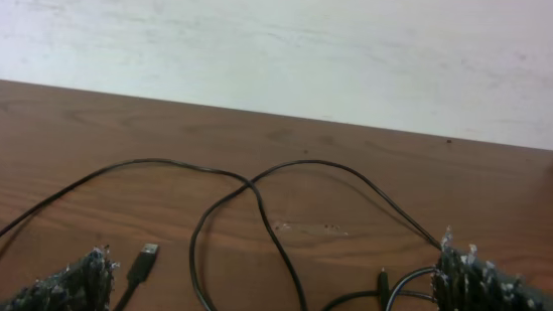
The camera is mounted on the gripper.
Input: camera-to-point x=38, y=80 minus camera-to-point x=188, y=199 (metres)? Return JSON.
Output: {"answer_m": 0.219}
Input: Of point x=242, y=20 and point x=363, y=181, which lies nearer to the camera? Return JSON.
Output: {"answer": "point x=363, y=181"}
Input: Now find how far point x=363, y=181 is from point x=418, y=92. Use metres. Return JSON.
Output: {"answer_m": 0.238}
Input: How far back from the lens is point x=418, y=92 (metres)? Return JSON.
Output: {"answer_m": 0.589}
